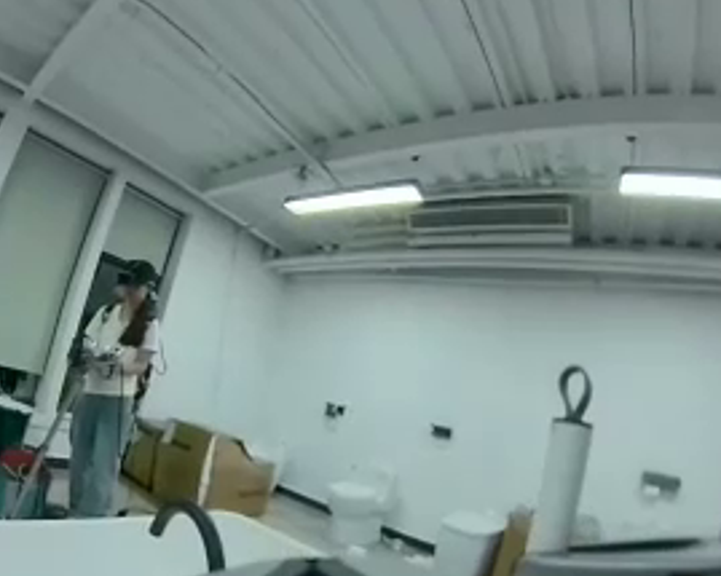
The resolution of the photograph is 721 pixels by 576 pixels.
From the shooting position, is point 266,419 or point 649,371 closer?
point 649,371

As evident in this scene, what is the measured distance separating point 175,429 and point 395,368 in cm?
200.2

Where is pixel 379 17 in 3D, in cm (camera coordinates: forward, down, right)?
(187.9, -133.9, 12.4)

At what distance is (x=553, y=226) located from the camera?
110.75 inches

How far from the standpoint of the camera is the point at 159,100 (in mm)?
2594

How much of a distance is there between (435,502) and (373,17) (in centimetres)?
335.3

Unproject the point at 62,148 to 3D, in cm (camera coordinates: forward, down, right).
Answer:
(266.2, -120.3, -228.5)

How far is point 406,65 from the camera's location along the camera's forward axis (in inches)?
84.65

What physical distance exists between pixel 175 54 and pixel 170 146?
1.081m

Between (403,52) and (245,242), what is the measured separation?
2671mm

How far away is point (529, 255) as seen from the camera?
3041 mm

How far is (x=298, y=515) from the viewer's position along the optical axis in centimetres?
304.6

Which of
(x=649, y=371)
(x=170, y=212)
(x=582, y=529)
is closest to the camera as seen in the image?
(x=582, y=529)

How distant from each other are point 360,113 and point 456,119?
612mm

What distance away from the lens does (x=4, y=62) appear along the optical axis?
1994 mm

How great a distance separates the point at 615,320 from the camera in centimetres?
301.8

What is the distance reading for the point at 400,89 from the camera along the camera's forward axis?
234.0cm

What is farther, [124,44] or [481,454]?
[481,454]

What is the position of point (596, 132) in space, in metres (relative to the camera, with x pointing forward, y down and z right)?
(2.014, -0.836, 1.240)

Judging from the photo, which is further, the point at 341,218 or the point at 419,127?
the point at 341,218

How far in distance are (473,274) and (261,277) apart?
220.3 cm

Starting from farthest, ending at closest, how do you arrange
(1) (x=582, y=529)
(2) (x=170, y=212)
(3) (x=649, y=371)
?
1. (2) (x=170, y=212)
2. (3) (x=649, y=371)
3. (1) (x=582, y=529)

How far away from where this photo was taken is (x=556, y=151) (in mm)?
2497
